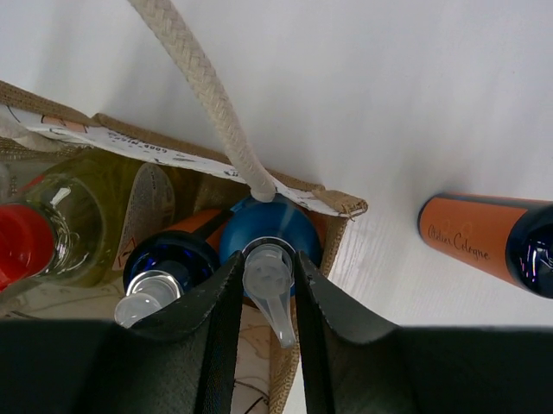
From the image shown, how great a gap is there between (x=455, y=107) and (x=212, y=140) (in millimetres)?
224

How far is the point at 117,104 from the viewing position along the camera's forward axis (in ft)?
0.99

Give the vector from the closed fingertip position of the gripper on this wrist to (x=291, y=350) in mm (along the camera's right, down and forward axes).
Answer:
(12, 57, 37)

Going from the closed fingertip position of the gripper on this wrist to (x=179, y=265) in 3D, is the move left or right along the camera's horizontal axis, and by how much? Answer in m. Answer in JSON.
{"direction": "left", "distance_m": 0.046}

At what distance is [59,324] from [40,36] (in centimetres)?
36.1

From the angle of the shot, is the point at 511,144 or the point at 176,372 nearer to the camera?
the point at 176,372

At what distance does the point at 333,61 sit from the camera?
0.30 meters

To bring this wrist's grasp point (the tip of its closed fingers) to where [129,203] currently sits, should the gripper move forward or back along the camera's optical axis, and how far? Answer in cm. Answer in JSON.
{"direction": "forward", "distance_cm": 3.7}

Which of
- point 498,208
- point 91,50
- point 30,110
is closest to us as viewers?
point 30,110

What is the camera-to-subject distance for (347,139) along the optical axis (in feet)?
1.01

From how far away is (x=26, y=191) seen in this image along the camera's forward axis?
144 mm

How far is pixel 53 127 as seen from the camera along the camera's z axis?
15.9cm

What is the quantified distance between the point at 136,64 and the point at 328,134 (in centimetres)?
18.4

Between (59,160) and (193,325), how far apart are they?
152 mm

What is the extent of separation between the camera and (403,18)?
0.30 meters

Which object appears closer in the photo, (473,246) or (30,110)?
(30,110)

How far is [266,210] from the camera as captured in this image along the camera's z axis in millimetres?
174

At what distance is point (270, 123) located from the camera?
12.06 inches

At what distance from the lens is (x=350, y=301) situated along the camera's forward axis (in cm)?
9.2

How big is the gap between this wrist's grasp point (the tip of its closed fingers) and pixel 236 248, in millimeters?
29

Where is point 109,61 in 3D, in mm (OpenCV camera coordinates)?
(-149, -133, 299)

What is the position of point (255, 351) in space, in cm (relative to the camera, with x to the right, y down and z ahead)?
(-1.4, 9.7, 23.1)

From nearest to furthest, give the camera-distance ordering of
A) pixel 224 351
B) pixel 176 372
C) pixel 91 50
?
pixel 176 372, pixel 224 351, pixel 91 50

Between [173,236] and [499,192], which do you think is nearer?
[173,236]

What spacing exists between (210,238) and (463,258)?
0.18 meters

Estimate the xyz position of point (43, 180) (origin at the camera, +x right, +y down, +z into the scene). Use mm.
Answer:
(-106, -13, 153)

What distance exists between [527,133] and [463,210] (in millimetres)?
134
